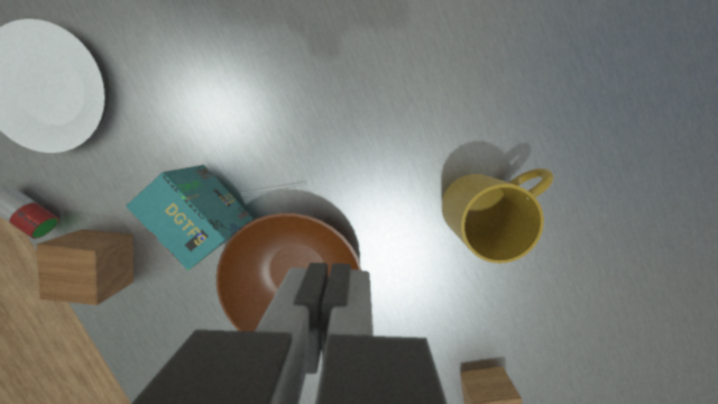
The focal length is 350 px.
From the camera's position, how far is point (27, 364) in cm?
125.0

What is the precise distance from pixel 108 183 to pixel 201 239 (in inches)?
7.07

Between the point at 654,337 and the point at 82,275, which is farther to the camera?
the point at 654,337

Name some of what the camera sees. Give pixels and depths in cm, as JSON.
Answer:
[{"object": "plate", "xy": [47, 86], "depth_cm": 39.5}, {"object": "mug", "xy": [496, 214], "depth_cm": 41.4}, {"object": "cube", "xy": [84, 266], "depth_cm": 37.1}, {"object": "battery", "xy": [26, 213], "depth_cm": 39.8}, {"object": "bowl", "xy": [270, 259], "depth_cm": 42.9}, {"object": "box", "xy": [189, 212], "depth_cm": 33.4}]

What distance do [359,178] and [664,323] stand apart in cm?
43.1

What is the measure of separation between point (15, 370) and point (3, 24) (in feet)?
4.805

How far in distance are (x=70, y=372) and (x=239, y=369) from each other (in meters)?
1.678

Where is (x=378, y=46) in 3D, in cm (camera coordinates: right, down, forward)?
(2.2, -17.3, 38.4)

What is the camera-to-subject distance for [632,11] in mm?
373

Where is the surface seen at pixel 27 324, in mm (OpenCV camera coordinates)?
(-1171, 434, 1220)

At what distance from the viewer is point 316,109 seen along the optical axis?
1.306ft

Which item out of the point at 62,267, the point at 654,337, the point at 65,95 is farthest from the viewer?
the point at 654,337

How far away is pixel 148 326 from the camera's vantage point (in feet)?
1.490

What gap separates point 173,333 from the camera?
456mm

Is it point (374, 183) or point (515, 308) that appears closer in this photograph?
point (374, 183)

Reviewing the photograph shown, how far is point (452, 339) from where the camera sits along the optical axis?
450 millimetres

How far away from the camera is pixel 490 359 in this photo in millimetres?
454

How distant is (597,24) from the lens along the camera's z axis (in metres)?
0.376
